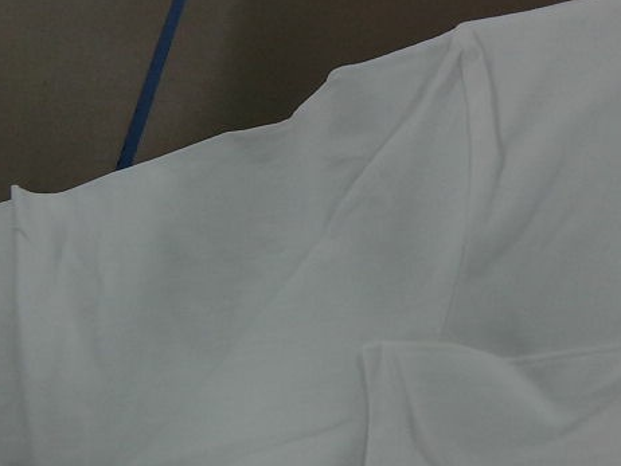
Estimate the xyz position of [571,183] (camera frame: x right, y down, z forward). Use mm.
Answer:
(116, -22, 276)

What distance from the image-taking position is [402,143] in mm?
307

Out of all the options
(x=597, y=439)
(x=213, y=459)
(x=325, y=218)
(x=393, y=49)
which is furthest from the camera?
(x=393, y=49)

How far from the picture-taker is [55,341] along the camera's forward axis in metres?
0.328

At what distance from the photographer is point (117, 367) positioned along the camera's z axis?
31.3 cm

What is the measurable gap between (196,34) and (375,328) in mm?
211

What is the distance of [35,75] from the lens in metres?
0.402

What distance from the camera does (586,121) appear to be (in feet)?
0.929

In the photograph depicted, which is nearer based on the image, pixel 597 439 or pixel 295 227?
pixel 597 439

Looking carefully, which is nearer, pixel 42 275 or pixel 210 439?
pixel 210 439

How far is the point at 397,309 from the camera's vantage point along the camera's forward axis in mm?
280

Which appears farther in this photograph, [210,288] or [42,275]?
[42,275]

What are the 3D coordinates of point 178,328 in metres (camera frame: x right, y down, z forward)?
(-0.066, 0.048, 0.310)

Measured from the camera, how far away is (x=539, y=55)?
30.1cm

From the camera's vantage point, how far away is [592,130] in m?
0.281

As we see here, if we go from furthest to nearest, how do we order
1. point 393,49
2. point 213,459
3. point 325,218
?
1. point 393,49
2. point 325,218
3. point 213,459

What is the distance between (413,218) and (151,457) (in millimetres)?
166

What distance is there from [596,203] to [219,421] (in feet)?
0.638

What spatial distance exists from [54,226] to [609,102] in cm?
29.6

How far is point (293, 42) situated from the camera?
1.147ft

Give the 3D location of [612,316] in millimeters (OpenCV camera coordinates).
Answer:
(123, 34, 253)

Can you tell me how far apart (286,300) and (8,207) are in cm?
18.9

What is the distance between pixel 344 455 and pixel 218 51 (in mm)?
234
